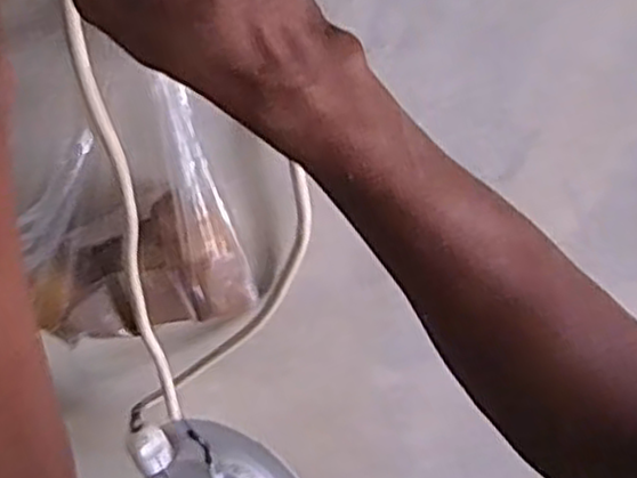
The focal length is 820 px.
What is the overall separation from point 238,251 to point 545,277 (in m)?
0.246

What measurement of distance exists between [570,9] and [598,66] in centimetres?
4.7

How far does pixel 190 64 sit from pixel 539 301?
0.533ft

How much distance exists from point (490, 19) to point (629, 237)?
0.221 m

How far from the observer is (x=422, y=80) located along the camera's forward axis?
1.512 feet

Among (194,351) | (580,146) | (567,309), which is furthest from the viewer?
(194,351)

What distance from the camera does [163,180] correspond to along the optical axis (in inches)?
18.86

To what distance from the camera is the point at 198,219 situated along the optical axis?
1.625ft

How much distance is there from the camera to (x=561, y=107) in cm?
48.7

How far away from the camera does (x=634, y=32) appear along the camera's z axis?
451 mm

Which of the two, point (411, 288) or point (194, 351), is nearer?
point (411, 288)

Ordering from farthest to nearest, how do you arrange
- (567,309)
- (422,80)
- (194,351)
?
1. (194,351)
2. (422,80)
3. (567,309)

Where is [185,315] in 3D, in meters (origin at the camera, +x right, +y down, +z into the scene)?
(-0.089, 0.051, 0.543)

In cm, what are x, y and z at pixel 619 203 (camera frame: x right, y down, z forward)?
(19.5, -2.3, 55.3)

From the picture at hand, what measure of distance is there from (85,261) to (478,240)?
28.1 centimetres

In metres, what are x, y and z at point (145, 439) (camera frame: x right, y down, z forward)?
(-0.152, 0.176, 0.709)

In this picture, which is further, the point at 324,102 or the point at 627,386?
the point at 627,386

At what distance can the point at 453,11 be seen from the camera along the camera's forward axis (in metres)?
0.435

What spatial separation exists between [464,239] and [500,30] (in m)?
0.167

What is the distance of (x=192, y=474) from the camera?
71.7cm

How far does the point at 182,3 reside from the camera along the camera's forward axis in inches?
11.25

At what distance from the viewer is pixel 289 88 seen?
0.967 ft

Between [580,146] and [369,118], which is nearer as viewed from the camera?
[369,118]
